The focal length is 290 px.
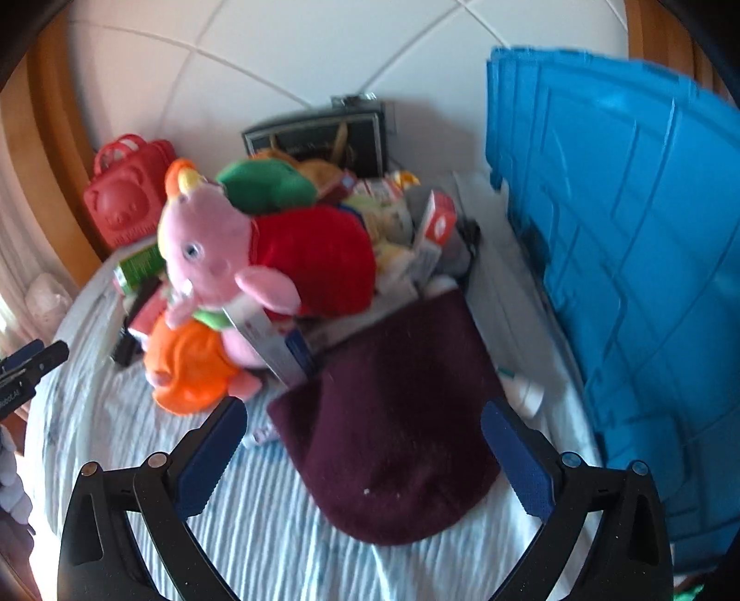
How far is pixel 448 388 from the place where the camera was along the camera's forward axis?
0.211m

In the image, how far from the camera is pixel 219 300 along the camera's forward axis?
20.4cm

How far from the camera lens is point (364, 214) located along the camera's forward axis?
0.313 m

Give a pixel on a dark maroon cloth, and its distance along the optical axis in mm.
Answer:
(393, 425), 201 mm

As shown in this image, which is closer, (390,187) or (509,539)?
(509,539)

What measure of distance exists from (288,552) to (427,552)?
11.6 cm

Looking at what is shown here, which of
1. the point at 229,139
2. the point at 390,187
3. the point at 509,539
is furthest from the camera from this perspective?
the point at 229,139

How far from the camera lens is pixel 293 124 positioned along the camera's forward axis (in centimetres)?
41.9

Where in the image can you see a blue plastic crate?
(625, 259)

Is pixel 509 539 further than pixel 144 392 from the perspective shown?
No

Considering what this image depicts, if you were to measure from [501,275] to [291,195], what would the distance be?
27.3 centimetres

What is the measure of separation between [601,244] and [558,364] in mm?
155

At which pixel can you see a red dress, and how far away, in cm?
(317, 260), 21.0 cm

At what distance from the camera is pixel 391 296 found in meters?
0.267

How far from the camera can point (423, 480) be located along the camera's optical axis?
183mm

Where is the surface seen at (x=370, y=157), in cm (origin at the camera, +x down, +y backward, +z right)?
(-28.9, -46.3, 1.0)

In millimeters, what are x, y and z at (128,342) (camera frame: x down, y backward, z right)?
(40, -311, -347)

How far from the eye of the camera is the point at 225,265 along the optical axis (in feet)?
0.638

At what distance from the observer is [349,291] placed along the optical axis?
0.223 meters

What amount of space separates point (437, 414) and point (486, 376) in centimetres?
5.3
